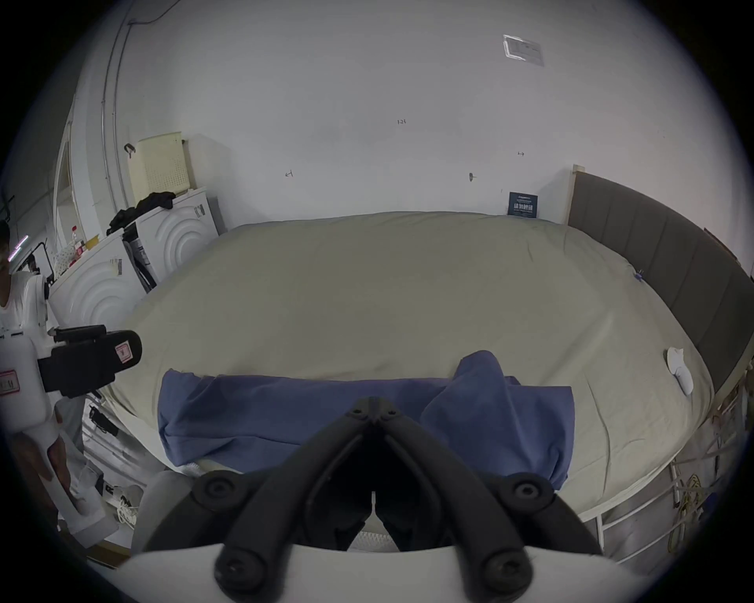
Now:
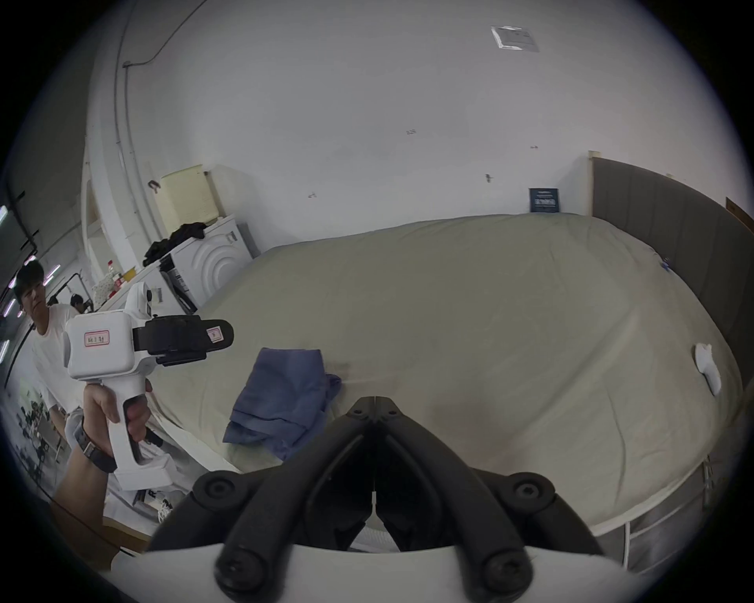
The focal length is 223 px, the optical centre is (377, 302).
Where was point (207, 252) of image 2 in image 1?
[172, 224]
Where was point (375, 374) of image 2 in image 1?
[349, 360]
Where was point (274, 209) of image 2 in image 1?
[247, 185]
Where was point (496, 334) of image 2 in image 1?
[477, 325]
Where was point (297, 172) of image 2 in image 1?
[277, 149]
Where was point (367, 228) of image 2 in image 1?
[341, 213]
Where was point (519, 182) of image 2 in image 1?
[501, 185]
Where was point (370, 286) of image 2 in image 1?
[343, 269]
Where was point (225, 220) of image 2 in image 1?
[195, 192]
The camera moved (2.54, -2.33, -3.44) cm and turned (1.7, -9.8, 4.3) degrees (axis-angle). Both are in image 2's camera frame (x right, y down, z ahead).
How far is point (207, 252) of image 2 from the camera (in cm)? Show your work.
Match in image 1: (172, 224)
Lens distortion: too large to triangulate
Depth ≈ 107.3 cm
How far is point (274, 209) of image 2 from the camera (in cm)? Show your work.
Match in image 1: (247, 185)
Lens distortion: too large to triangulate
Depth ≈ 130.3 cm
